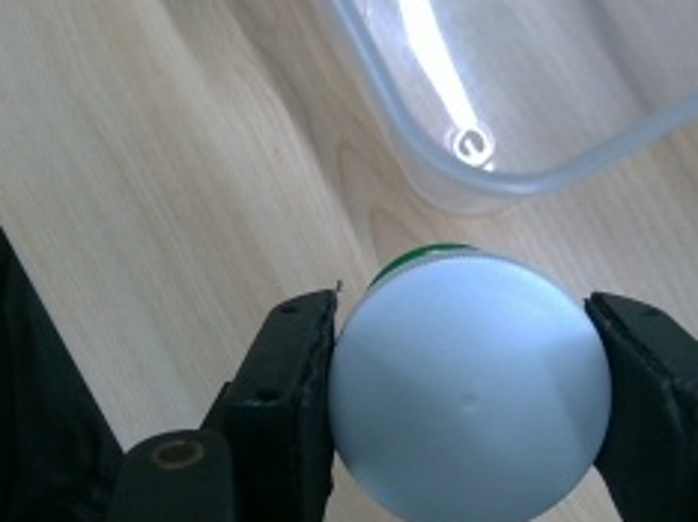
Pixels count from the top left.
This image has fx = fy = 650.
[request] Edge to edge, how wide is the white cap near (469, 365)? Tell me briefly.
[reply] From the image, the width of the white cap near (469, 365) is estimated at 4 centimetres.
